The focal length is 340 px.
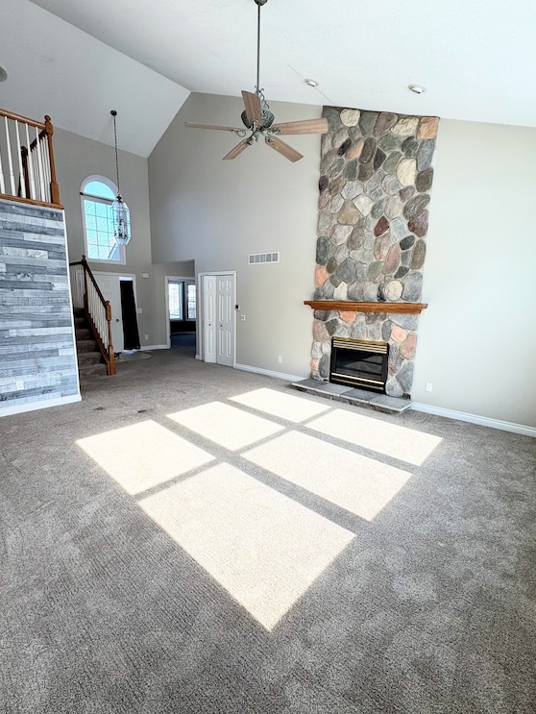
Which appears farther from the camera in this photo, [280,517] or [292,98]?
[292,98]

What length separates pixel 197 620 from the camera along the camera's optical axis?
1.67 metres

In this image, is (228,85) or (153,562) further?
(228,85)

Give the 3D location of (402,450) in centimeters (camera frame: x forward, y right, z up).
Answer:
(360, 141, -98)

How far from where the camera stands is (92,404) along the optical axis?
488 centimetres

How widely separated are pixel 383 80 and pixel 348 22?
1018 millimetres

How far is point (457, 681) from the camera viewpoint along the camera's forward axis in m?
1.43

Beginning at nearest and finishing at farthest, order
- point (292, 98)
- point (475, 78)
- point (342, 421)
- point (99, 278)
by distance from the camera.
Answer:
point (475, 78)
point (342, 421)
point (292, 98)
point (99, 278)

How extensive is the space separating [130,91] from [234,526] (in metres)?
8.51

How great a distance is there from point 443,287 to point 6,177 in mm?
8229

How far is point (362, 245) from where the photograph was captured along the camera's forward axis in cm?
515

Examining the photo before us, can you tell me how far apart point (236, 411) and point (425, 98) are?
4248 millimetres

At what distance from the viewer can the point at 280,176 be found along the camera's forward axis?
6.02m

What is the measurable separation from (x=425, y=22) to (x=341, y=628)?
12.7 feet

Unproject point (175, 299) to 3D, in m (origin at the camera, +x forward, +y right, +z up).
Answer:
(12.68, -3.47, 2.15)

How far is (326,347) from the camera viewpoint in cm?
579

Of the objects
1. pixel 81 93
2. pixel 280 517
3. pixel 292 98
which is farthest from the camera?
pixel 81 93

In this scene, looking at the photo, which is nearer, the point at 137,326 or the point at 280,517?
the point at 280,517

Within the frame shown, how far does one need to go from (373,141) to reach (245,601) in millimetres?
5544

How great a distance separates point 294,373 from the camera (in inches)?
249

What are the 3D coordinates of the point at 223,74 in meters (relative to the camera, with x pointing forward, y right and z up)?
(5.11, -0.68, 4.26)

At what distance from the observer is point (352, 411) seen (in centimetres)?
474

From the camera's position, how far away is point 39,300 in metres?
4.51
